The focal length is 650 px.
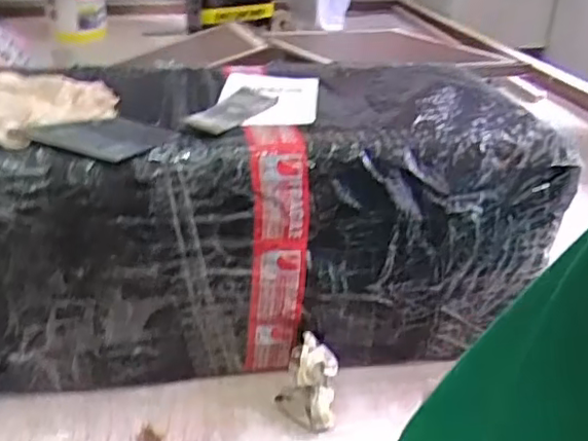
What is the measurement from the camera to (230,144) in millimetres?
560

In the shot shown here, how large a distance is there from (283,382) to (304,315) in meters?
0.09

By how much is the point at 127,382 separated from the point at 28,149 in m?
0.24

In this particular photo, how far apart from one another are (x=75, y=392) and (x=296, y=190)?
0.30 m

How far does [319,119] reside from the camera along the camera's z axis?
621mm

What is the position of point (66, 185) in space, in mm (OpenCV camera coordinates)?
(-185, -28, 522)

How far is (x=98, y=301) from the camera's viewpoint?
22.28 inches

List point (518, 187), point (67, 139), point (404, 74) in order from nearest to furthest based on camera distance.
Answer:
point (67, 139) < point (518, 187) < point (404, 74)

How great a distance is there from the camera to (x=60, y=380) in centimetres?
61.4

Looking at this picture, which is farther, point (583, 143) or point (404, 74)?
point (583, 143)

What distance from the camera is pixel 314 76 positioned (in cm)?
74.7

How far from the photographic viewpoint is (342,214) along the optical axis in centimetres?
57.5

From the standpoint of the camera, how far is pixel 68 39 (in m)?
1.90

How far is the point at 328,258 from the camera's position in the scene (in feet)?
1.93

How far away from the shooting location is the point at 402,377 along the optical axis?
66.9cm

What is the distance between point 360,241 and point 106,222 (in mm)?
221

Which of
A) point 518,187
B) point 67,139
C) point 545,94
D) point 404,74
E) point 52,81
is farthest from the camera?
point 545,94

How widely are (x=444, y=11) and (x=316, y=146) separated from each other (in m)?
1.85

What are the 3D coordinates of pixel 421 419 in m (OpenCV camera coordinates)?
(0.068, 0.106, 0.349)

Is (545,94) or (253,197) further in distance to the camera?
(545,94)

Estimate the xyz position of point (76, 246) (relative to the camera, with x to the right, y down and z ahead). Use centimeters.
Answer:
(-18.2, 2.1, 53.8)

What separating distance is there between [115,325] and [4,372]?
0.369 feet

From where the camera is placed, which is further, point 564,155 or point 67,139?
point 564,155
